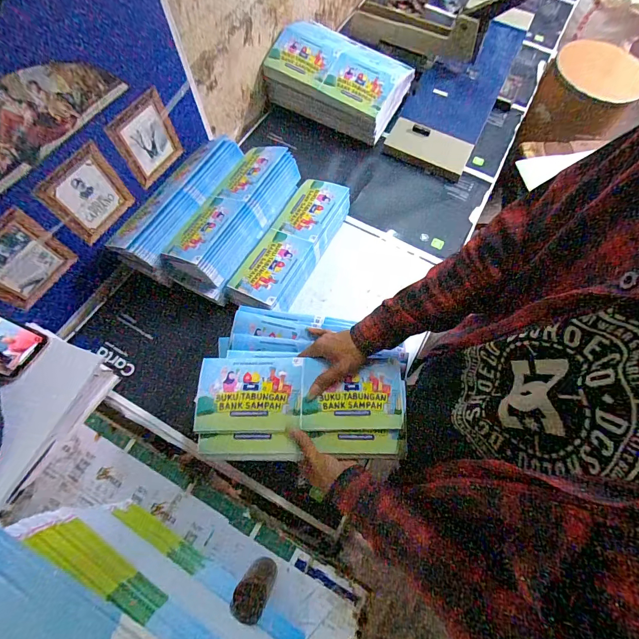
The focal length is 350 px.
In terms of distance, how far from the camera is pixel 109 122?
1.912ft

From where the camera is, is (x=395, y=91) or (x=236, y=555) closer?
(x=236, y=555)

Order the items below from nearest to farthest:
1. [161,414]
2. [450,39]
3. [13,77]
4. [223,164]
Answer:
[13,77], [161,414], [223,164], [450,39]

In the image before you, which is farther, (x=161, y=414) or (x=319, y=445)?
(x=161, y=414)

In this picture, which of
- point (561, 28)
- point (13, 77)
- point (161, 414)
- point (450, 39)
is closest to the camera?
point (13, 77)

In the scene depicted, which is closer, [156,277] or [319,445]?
[319,445]

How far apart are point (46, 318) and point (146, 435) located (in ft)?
0.95

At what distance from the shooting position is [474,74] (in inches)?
38.39

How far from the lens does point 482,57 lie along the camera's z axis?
949 millimetres

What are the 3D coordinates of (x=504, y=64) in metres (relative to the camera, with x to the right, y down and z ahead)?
(0.560, -0.771, 0.999)

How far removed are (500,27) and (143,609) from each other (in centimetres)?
150.0

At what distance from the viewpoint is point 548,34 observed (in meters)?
1.08

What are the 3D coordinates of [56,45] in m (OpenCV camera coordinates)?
(-0.343, -0.361, 0.469)

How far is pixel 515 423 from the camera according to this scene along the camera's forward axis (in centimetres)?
31.3

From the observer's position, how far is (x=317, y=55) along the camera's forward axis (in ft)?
2.67

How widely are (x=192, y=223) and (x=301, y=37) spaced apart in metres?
0.55

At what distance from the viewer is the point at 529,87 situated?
39.24 inches

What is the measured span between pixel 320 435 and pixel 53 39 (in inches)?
25.33

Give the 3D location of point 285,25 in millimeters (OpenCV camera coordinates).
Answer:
(-82, -729, 847)

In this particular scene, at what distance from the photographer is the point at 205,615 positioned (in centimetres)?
41.5

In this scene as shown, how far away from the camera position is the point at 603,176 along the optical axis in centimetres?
29.7

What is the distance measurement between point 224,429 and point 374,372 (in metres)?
0.24

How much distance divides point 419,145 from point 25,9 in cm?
73.8
